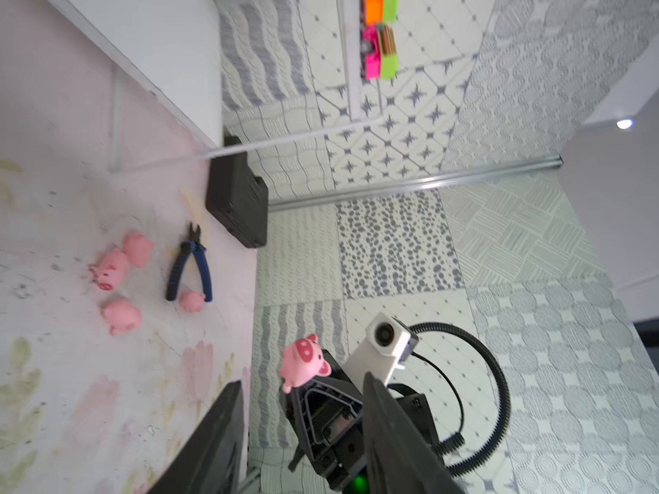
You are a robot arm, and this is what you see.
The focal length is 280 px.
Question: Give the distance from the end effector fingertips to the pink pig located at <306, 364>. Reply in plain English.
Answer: The pink pig located at <306, 364> lies roughly 96 millimetres from the fingertips.

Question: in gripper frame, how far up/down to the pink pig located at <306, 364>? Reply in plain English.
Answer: The up/down move of the end effector in its own frame that lines it up with the pink pig located at <306, 364> is 67 millimetres down.

